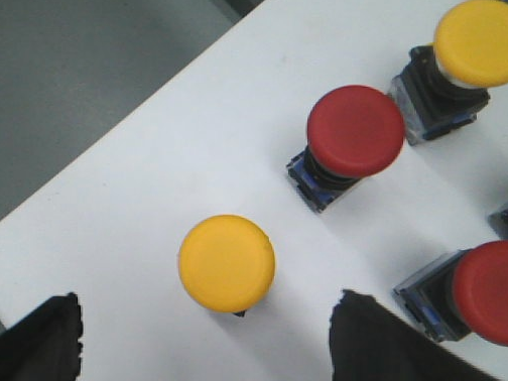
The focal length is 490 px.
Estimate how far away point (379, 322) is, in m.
0.101
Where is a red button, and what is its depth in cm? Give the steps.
Pixel: (355, 124)
Edges: (312, 153), (397, 110)
Apparent size = sqrt((397 - 312)^2 + (153 - 110)^2) = 95 px
Real size: about 3.7 cm
Depth = focal length * real size / apparent size = 490 * 3.7 / 95 = 19.1 cm
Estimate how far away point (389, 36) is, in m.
0.283
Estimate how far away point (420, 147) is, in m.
0.270
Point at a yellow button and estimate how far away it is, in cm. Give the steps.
Pixel: (228, 263)
Edges: (178, 263), (274, 263)
Apparent size = 274 - 178 = 96 px
Real size: about 3.7 cm
Depth = focal length * real size / apparent size = 490 * 3.7 / 96 = 18.9 cm
